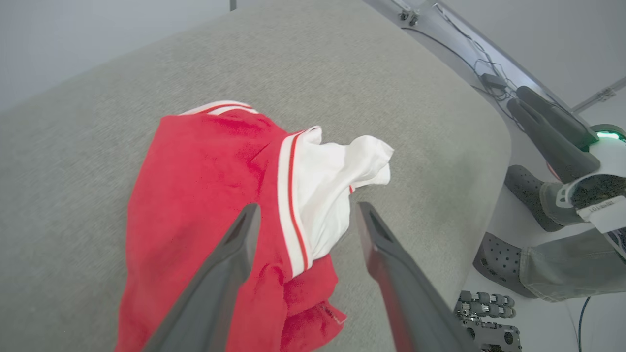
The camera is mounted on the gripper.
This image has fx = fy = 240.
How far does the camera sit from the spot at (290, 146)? Approximately 20.6 cm.
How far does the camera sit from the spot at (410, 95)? Approximately 37.9 cm.
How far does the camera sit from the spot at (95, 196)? Approximately 19.8 cm.
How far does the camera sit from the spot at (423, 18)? Approximately 123.5 cm.
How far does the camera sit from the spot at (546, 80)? Approximately 104.4 cm.
